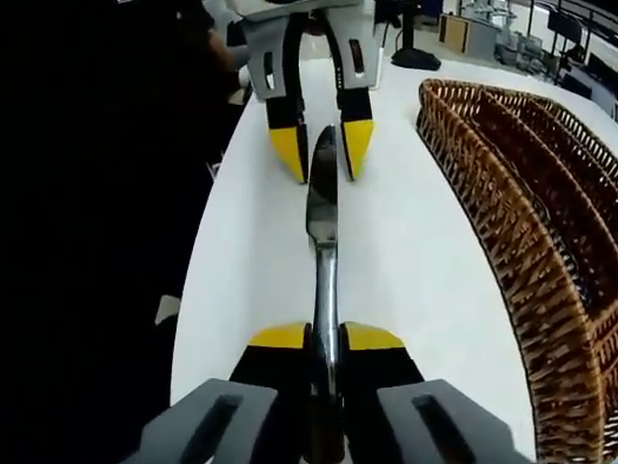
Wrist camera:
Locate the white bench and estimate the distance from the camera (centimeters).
(404, 249), 15.1 centimetres
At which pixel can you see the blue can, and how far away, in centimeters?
I don't see the blue can anywhere in the frame.
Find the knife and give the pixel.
(324, 216)
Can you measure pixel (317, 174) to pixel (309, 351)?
Best guess: 11.3 centimetres.
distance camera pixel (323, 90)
It's about 31.8 centimetres away.
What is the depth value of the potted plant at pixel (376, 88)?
I don't see the potted plant anywhere in the frame.
